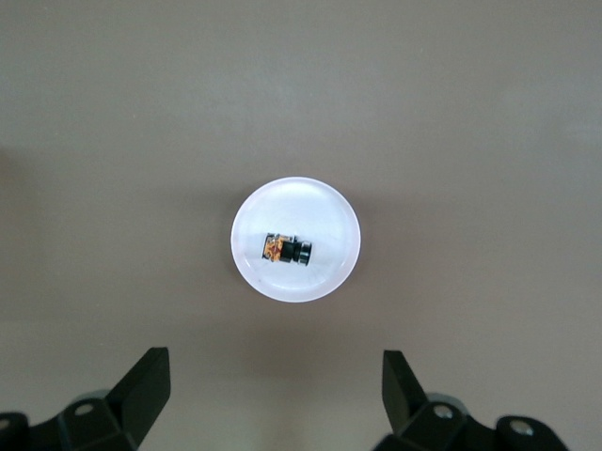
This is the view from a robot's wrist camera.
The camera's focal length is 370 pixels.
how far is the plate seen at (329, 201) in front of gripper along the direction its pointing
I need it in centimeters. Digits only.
36.2

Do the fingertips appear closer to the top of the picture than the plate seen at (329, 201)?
no

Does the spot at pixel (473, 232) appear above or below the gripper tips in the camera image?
above

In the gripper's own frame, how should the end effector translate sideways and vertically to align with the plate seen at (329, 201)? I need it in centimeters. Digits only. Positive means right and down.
(+5.1, -5.4)

